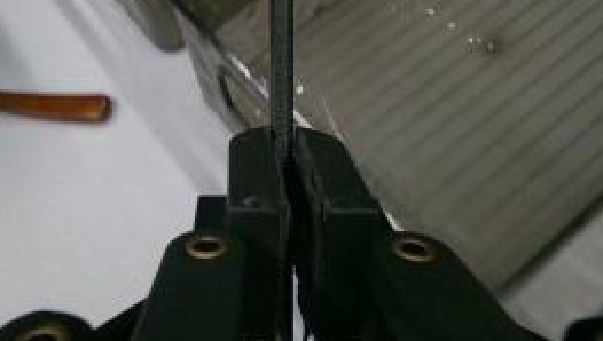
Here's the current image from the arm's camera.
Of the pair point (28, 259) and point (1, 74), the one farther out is point (1, 74).
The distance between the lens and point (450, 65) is 253mm.
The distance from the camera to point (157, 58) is 259mm.
